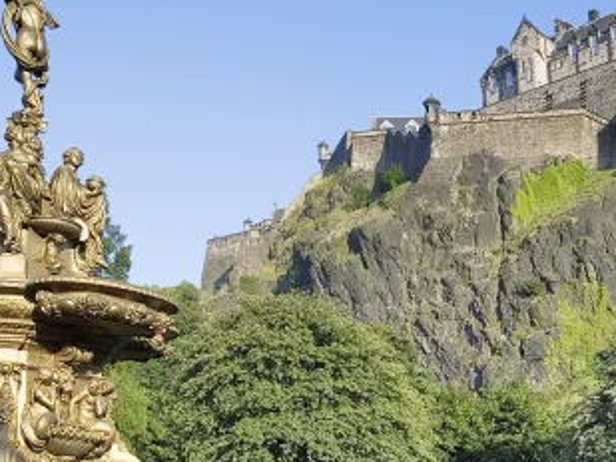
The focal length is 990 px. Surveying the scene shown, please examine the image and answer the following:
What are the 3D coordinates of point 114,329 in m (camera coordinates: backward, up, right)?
(-14.80, -1.46, -2.79)

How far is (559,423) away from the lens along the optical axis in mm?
51174

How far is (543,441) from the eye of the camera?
4900cm

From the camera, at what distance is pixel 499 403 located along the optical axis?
51.7 meters

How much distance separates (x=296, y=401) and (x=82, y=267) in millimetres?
20085

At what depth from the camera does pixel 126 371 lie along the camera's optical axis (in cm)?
4775

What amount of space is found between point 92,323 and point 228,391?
2120cm

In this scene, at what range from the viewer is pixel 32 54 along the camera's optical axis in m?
17.0

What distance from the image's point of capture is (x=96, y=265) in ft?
53.3

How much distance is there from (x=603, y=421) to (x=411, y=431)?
7.35m

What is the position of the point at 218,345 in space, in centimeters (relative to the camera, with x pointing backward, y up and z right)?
(-3683, -424, -324)

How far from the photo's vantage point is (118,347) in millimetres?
16018

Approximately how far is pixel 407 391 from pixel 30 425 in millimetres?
23916

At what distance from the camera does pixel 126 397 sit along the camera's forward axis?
4282 cm

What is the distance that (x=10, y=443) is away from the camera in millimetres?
14010

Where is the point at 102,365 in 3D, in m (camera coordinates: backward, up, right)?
(-16.08, -2.15, -3.22)

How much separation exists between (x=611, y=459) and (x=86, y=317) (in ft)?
81.4
